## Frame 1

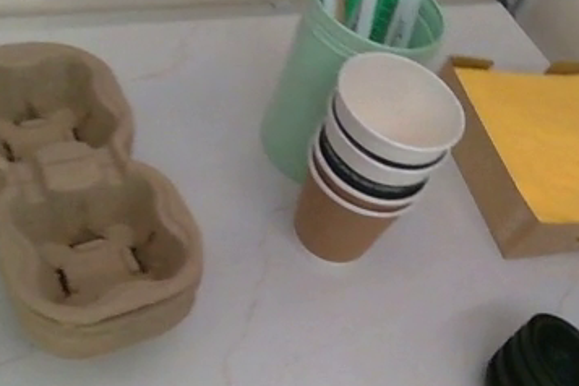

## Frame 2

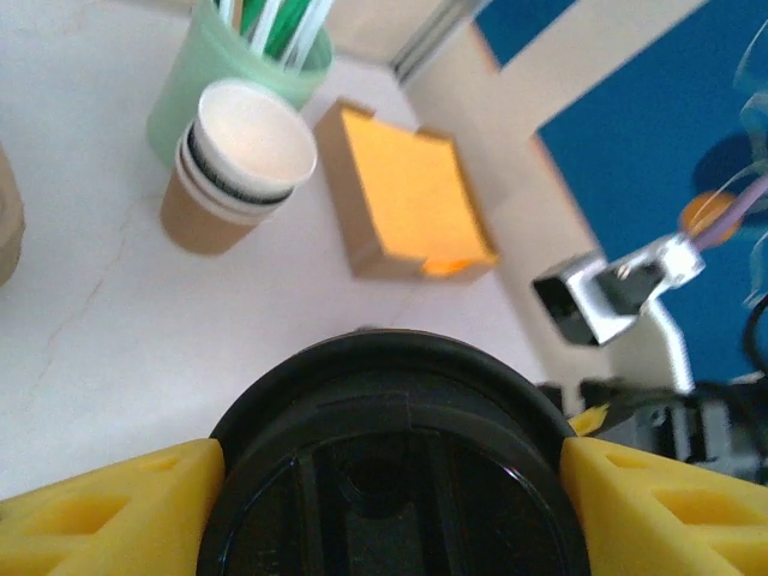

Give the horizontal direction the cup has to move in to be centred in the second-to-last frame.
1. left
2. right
1
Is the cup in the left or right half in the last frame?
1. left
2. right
1
